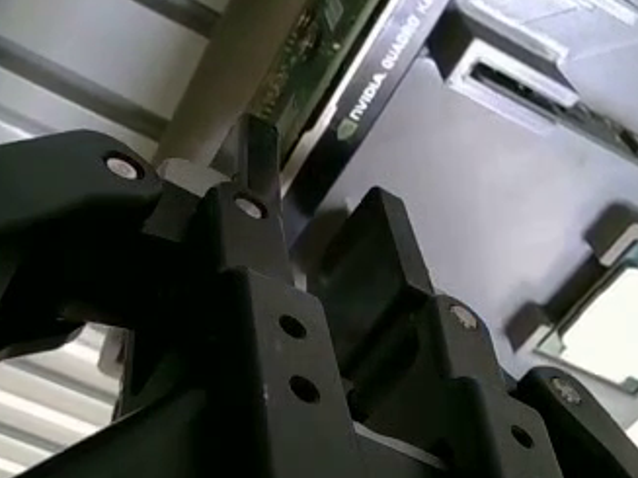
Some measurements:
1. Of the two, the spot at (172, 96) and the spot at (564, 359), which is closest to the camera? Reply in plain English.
Of the two, the spot at (172, 96) and the spot at (564, 359), the one nearest the camera is the spot at (172, 96).
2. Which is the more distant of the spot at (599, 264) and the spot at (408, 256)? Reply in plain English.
Ranking the spot at (599, 264) and the spot at (408, 256) by depth, the farther comes out as the spot at (599, 264).
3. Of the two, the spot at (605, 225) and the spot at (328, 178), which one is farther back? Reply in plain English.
Between the spot at (328, 178) and the spot at (605, 225), the one that lies farther from the camera is the spot at (605, 225).
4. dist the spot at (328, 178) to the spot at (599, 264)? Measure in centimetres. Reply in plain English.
Straight-line distance, the spot at (328, 178) to the spot at (599, 264): 14.0 cm.
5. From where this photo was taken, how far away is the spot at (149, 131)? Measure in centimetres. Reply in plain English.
The spot at (149, 131) has a depth from the camera of 24.5 cm.
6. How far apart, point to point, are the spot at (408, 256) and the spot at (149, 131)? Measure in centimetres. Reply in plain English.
Measured point to point, the spot at (408, 256) and the spot at (149, 131) are 13.5 cm apart.
